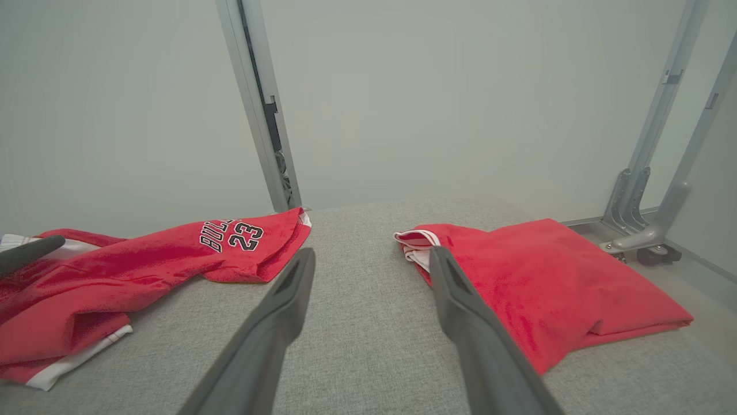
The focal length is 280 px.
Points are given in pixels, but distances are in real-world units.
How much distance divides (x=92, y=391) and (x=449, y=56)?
72.3 centimetres

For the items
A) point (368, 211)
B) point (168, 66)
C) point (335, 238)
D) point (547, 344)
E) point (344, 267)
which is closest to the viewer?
point (547, 344)

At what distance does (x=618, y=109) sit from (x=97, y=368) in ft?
3.523

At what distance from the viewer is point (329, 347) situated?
20.3 centimetres

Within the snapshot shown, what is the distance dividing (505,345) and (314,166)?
0.652 m

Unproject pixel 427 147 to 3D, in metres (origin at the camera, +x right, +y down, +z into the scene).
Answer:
(0.146, -0.146, 0.700)

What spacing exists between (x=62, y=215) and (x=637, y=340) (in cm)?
98.0

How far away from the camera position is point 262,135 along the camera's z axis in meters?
0.630

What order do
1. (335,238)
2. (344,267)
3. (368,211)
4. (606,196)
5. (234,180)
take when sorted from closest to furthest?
(344,267) → (335,238) → (368,211) → (234,180) → (606,196)

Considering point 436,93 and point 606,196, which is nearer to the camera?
point 436,93

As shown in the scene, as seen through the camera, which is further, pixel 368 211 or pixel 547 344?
pixel 368 211

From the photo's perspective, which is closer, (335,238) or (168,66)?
(335,238)

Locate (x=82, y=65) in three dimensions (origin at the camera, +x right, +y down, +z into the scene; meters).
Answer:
(-0.539, -0.267, 0.509)

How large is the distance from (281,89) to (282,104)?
2.9cm

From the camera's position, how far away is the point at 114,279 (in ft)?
0.772

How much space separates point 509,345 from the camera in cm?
6.7

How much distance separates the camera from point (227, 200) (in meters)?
0.675

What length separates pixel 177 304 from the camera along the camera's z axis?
0.250m

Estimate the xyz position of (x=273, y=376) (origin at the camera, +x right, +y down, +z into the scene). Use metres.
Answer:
(-0.022, 0.040, 0.067)

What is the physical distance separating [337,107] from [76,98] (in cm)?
51.1

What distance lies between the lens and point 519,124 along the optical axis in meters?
0.707

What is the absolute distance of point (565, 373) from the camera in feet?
0.591

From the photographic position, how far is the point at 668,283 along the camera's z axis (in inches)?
27.27
